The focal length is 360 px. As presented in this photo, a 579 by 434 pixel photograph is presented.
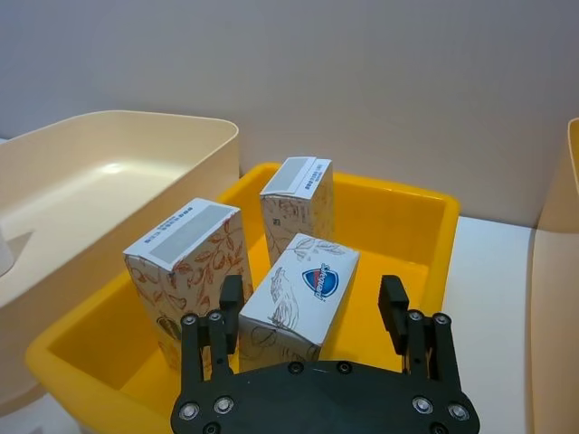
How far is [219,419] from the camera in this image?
106 mm

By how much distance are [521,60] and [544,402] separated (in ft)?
0.86

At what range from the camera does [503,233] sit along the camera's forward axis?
0.35m

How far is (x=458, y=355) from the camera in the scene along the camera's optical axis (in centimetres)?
24.3

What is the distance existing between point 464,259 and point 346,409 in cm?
26.0

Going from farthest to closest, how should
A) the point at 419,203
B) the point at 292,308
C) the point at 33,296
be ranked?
the point at 419,203 > the point at 33,296 > the point at 292,308

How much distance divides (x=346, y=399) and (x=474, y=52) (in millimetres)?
312

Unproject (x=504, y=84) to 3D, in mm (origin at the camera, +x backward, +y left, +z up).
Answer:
(-309, -187, 117)

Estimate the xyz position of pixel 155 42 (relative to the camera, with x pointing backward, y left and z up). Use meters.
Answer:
(-0.423, 0.163, 0.209)

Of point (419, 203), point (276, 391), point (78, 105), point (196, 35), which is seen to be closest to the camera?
point (276, 391)

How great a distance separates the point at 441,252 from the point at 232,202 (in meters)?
0.17

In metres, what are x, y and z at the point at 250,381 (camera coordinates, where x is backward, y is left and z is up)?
(-0.117, 0.014, -0.054)

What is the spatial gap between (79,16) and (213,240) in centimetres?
43.0

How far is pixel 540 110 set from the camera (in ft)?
1.01

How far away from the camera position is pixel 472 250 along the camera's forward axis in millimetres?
335

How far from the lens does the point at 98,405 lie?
14.6cm

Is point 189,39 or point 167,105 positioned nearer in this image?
point 189,39

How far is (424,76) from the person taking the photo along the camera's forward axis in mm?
330

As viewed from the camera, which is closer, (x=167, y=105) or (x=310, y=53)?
(x=310, y=53)

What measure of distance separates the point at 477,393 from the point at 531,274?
0.14 m

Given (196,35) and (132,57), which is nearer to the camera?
(196,35)

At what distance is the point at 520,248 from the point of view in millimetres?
334

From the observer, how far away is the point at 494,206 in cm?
37.0
